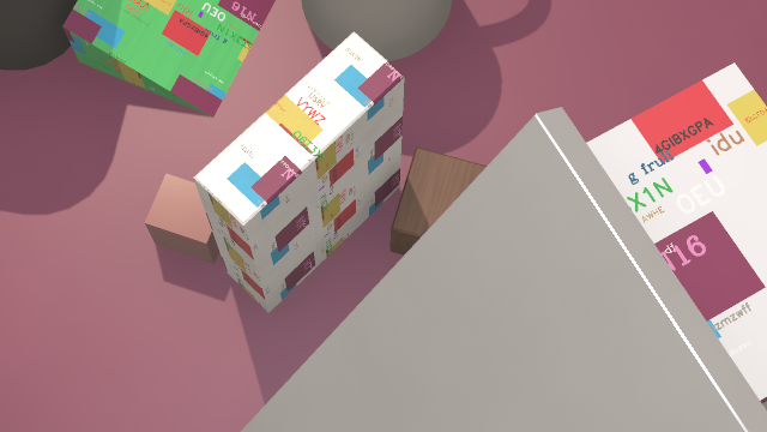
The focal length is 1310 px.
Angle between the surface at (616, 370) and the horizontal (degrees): 58
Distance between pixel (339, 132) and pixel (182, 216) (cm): 11
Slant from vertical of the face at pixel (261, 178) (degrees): 90
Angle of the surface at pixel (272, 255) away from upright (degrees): 0
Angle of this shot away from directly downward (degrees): 20
